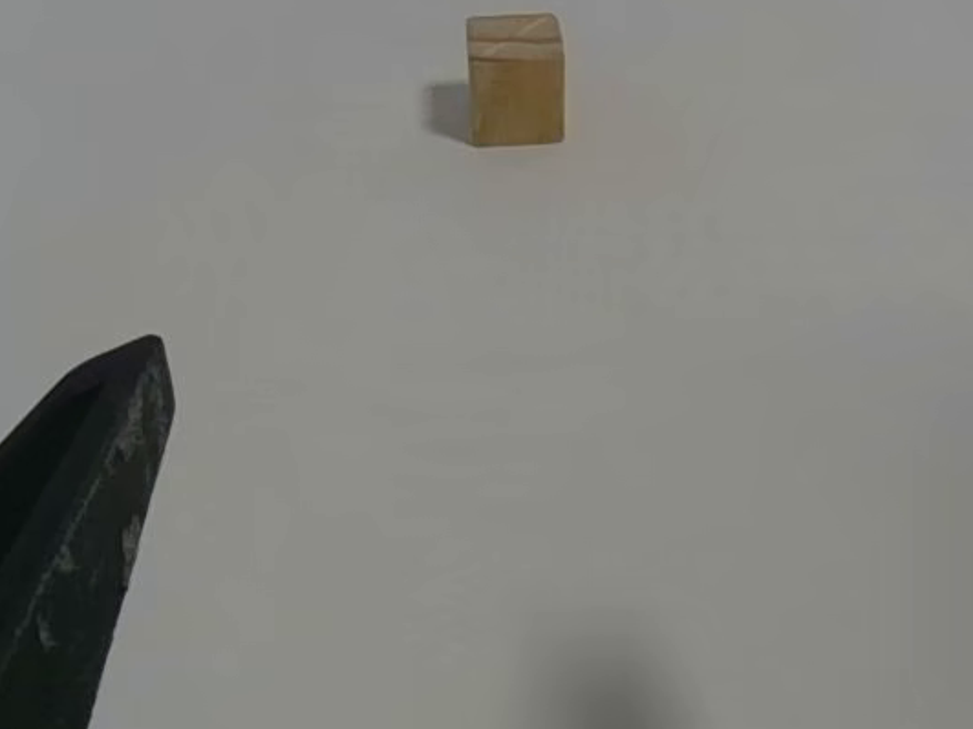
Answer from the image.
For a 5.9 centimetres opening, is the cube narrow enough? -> Yes.
